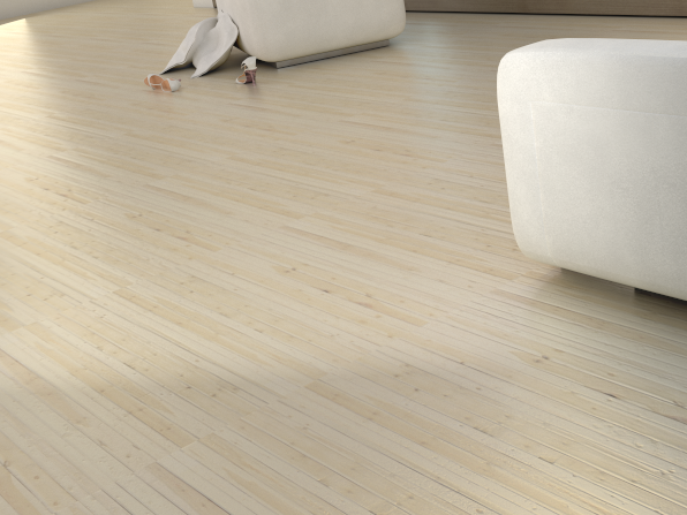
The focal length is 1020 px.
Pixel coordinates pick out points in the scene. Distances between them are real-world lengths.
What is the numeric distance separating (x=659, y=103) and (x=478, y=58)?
3.25m

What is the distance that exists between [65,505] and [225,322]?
727 millimetres

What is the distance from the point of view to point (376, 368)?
213cm

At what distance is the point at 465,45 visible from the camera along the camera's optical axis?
544 cm

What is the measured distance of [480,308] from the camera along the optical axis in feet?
7.59

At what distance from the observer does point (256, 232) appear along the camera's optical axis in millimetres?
3080

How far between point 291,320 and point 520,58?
2.66 feet

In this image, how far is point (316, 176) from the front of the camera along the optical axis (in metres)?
3.53

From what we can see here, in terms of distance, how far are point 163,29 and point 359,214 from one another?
5474mm

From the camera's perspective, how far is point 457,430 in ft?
6.05

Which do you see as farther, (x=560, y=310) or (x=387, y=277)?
(x=387, y=277)

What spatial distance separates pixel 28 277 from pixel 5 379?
70 centimetres

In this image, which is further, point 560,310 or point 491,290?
point 491,290

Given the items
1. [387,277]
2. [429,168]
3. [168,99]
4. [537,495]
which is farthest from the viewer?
[168,99]

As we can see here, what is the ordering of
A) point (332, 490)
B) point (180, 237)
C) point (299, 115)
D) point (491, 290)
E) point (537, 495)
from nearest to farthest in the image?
point (537, 495), point (332, 490), point (491, 290), point (180, 237), point (299, 115)

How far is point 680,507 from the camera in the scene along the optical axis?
1524 mm

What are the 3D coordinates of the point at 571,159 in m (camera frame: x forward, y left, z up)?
(2.11, -0.48, 0.21)

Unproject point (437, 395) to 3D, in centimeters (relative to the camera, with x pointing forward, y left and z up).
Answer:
(197, -18, -27)

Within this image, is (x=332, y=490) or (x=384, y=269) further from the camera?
(x=384, y=269)

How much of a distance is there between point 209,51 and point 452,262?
3.75 metres

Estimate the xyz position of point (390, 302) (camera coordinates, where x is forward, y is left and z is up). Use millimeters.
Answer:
(2429, -112, -107)

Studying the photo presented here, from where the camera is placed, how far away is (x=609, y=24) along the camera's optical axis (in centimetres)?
536

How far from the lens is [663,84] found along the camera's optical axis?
1860 millimetres
